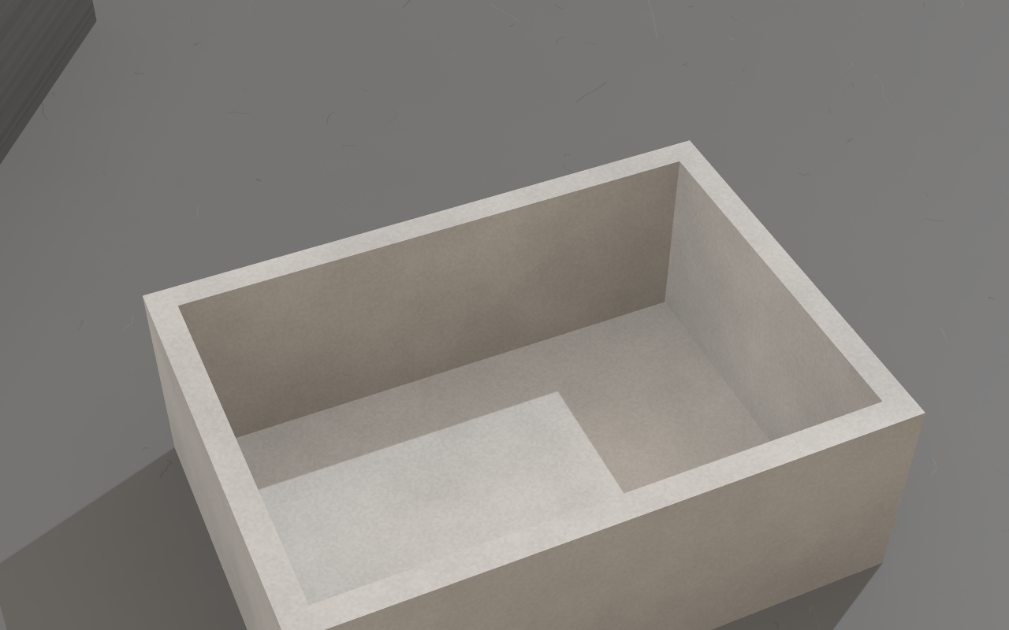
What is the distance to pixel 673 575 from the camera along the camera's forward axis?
0.949ft

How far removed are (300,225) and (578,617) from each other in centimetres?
14.9

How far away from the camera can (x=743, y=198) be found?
403 mm

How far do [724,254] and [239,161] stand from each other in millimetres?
143

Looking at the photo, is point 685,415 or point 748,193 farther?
point 748,193

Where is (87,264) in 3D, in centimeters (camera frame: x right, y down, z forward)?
(-10.1, -1.2, 38.4)

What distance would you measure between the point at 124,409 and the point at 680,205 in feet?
0.429

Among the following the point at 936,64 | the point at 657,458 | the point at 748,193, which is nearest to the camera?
the point at 657,458

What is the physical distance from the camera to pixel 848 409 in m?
0.304

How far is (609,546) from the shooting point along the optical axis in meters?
0.274

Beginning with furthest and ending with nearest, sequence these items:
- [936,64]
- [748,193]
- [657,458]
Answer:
[936,64], [748,193], [657,458]

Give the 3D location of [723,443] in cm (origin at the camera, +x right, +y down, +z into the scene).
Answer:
(4.7, 2.8, 33.9)

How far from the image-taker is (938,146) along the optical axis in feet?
1.375

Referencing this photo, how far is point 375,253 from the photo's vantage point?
12.66 inches

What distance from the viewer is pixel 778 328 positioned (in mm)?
321

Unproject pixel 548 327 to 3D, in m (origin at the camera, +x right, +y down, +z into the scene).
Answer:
(0.010, 0.003, 0.359)

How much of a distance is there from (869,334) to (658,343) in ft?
0.165

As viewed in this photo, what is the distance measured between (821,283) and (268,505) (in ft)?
0.473

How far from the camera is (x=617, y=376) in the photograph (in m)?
0.353

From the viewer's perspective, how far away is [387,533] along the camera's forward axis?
32.1 cm

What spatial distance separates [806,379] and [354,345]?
9.5 cm

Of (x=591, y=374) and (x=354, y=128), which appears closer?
(x=591, y=374)
